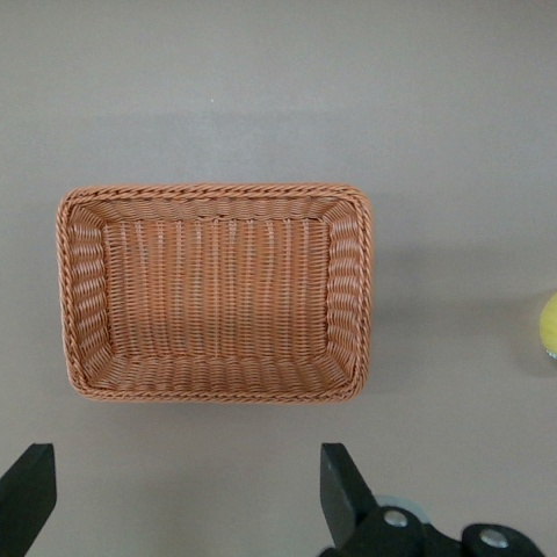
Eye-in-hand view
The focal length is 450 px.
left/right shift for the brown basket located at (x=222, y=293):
0.016 m right
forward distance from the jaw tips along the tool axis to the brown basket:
0.396 m
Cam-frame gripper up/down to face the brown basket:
up
